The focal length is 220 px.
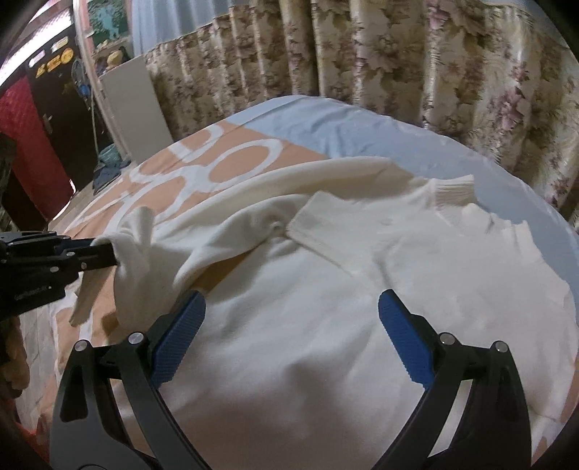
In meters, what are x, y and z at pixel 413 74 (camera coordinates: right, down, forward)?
(0.368, -0.467, 0.465)

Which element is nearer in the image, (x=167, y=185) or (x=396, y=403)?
(x=396, y=403)

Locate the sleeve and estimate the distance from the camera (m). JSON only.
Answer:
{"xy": [141, 246], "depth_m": 0.141}

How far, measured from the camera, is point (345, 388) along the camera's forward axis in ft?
0.385

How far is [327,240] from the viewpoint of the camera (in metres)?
0.199

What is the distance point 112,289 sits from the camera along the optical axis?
18.6cm

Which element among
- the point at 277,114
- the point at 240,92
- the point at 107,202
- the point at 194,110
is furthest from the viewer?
the point at 194,110

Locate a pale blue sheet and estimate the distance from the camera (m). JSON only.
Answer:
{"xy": [344, 130], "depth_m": 0.359}

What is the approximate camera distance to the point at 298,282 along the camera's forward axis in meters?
0.176

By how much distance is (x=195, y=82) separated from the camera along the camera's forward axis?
3.799 feet

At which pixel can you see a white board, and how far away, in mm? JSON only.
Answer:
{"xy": [134, 109], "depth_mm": 991}

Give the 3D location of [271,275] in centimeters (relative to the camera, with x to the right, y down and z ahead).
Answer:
(-1.5, 3.7, 18.1)

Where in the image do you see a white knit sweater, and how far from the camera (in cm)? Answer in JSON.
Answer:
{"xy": [416, 260], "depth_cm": 17.2}

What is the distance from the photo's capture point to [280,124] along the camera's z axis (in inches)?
15.57

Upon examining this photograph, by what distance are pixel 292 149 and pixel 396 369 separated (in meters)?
0.310

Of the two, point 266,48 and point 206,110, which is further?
point 206,110

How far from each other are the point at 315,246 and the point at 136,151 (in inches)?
60.42

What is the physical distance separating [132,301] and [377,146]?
369 millimetres

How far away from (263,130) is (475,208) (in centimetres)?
36.5

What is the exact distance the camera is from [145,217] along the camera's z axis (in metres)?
0.160

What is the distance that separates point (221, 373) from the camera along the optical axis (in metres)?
0.130
